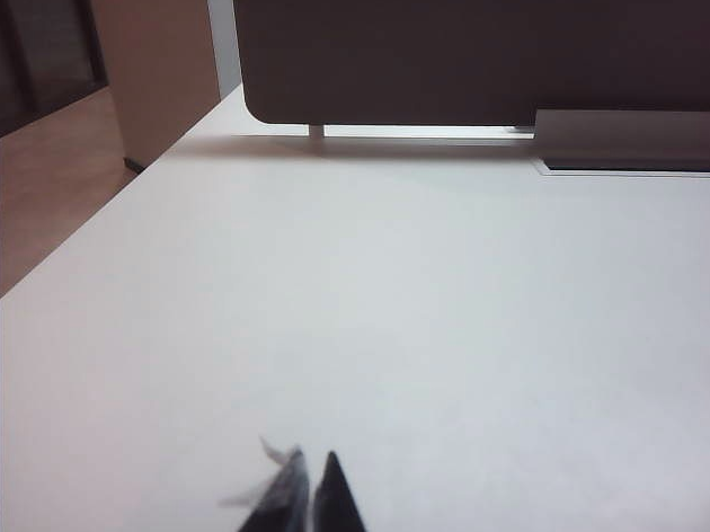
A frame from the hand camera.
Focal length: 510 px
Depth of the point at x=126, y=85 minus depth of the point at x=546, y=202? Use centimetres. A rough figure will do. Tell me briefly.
156 centimeters.

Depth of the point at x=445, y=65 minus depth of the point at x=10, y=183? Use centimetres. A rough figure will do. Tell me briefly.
-169 centimeters.

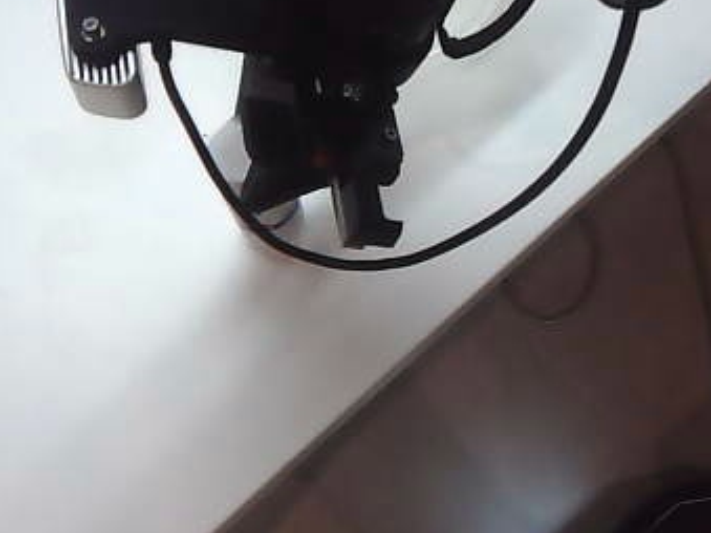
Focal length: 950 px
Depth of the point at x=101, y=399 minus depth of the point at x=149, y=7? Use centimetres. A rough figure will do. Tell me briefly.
14 centimeters.

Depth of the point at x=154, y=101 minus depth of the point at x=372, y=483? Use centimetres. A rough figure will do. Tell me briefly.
-65 centimeters.

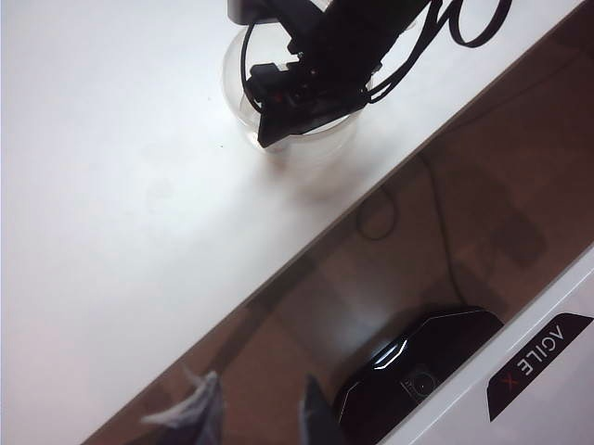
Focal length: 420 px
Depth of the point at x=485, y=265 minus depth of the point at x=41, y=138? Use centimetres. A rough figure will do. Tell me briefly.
71 centimeters.

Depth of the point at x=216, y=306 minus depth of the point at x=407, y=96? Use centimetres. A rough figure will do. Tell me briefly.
-8 centimeters.

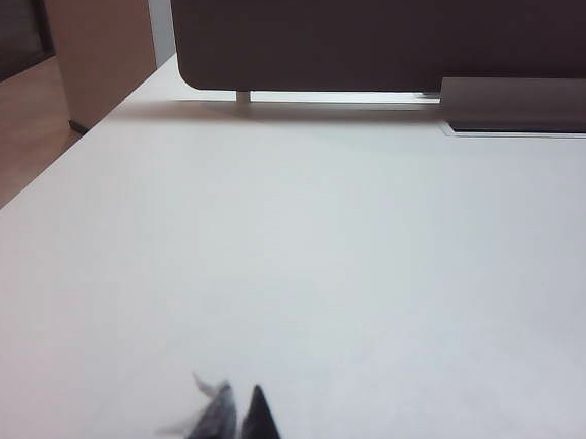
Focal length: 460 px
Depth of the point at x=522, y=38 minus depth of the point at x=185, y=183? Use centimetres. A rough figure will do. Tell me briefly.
17 centimeters.

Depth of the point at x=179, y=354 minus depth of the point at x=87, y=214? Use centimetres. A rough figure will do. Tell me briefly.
-15 centimeters.

